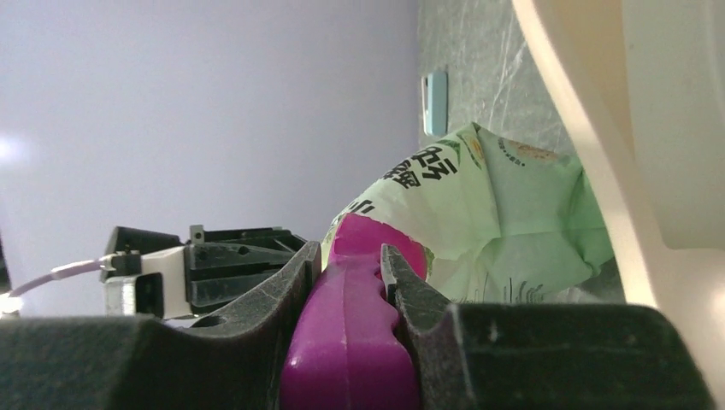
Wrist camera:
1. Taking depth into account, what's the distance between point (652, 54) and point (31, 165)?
38.8 in
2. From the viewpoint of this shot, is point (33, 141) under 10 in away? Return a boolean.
false
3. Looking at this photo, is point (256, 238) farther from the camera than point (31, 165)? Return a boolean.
false
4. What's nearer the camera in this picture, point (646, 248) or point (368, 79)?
point (646, 248)
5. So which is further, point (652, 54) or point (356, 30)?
point (356, 30)
